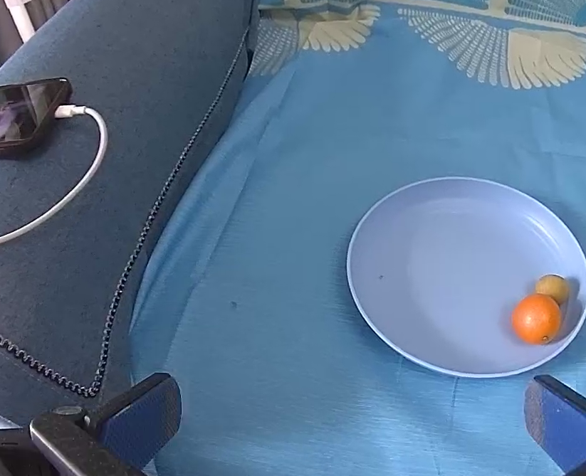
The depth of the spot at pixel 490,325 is 374 millimetres.
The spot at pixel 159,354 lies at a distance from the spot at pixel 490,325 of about 252 millimetres.
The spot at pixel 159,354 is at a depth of 392 millimetres.
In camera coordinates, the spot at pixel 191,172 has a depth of 503 millimetres.
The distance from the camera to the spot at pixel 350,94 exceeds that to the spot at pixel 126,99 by 158 millimetres.
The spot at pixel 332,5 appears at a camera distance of 654 millimetres.
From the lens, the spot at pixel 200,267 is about 442 millimetres away.
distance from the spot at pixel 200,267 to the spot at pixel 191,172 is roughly 108 millimetres
